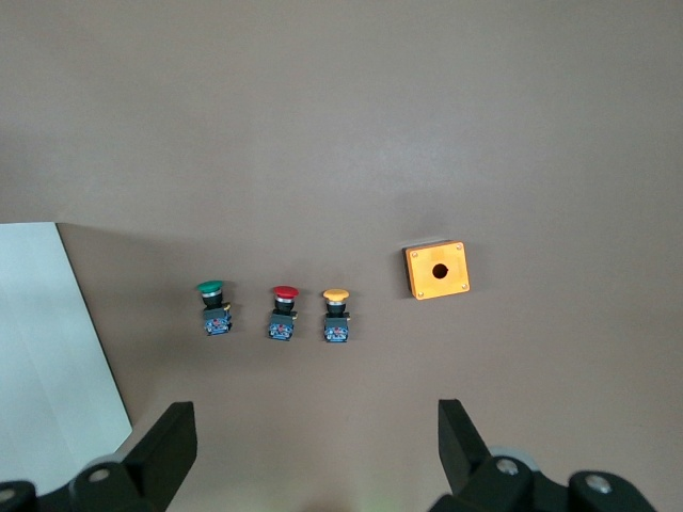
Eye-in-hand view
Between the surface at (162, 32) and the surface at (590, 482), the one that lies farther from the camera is the surface at (162, 32).
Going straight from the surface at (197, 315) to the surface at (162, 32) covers 42.0 cm.
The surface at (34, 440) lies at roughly 46.8 cm from the camera.
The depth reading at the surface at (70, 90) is 59.8 cm.
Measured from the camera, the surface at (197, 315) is 64.2 cm away.
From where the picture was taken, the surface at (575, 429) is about 68.1 cm away.
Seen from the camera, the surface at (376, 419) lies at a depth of 67.0 cm.
